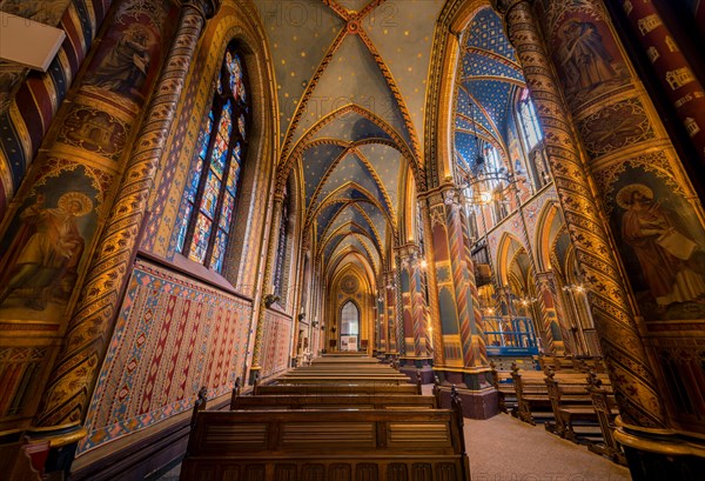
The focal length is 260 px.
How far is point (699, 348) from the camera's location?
6.08 feet

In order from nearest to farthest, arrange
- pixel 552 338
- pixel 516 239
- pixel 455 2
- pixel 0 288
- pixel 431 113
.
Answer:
pixel 0 288, pixel 455 2, pixel 431 113, pixel 552 338, pixel 516 239

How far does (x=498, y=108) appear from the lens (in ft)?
44.1

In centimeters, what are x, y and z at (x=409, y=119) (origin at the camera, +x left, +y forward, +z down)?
(-178, 806, -378)

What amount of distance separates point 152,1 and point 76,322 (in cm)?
362

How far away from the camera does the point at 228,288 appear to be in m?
4.99

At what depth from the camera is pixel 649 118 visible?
236 cm

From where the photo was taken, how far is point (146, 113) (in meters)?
2.78

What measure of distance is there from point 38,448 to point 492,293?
20.3 metres

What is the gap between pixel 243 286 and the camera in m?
5.99

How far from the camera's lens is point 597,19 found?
272cm

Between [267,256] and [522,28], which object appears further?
[267,256]

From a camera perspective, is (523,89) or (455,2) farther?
(523,89)

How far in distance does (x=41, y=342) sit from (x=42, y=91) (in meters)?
2.04

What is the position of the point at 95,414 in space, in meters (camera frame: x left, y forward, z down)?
(2.35, 2.36, 1.59)

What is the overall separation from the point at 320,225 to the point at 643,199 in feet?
47.7

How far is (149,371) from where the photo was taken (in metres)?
3.04

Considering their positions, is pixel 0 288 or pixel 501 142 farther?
pixel 501 142

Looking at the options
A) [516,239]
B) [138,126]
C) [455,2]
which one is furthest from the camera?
[516,239]

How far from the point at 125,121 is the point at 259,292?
15.5ft

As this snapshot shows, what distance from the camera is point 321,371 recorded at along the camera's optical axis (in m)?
7.50

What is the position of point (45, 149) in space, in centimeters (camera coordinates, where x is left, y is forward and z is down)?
(270, 227, -79)

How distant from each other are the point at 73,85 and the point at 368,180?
11497 millimetres
